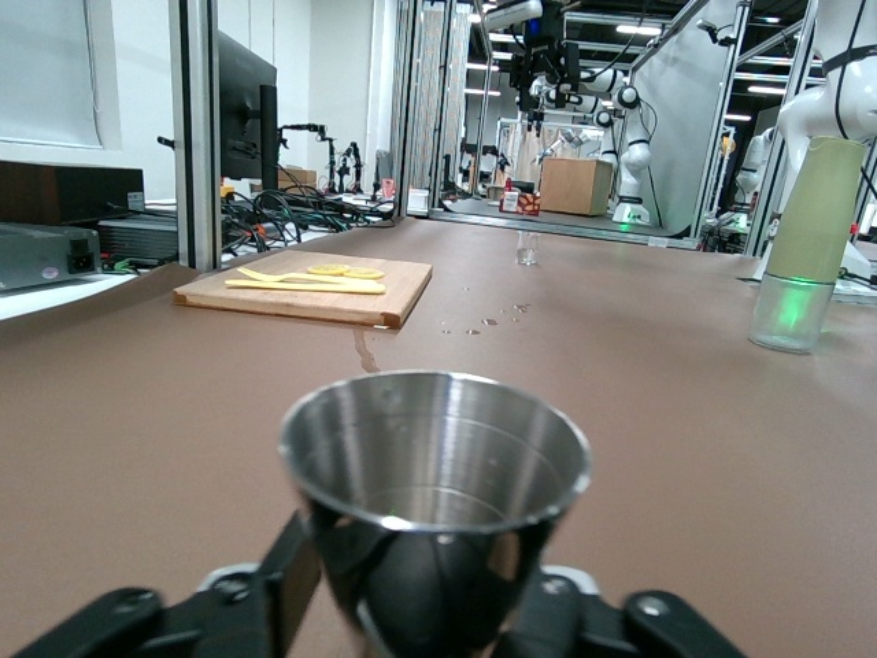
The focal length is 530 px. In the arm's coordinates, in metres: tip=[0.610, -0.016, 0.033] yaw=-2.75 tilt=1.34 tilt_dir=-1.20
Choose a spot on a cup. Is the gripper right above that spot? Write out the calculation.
Cup: at (435, 492)
Going straight down, the gripper lands at: (401, 654)
Offset right in the picture: about 0.006 m
Offset up in the picture: about -0.033 m (measured parallel to the ground, though from here the point appears above the landing spot)
Picture right, in the arm's axes = (cos(yaw), sin(yaw)) = (cos(-2.75), sin(-2.75)) = (-0.924, -0.382)
Picture up, in the arm's axes = (-sin(yaw), cos(yaw)) = (0.382, -0.924)
Move = offset right * picture right + offset up * picture up = 0.006 * (-0.924, -0.382) + (-0.033) * (0.382, -0.924) = (-0.018, 0.028) m
New position = tip + move = (0.610, -0.016) + (-0.018, 0.028) = (0.592, 0.012) m
Length of the move = sqrt((-0.018)^2 + 0.028^2) = 0.033 m
Lined up (within 0.02 m)? 0.033 >= 0.02, so no
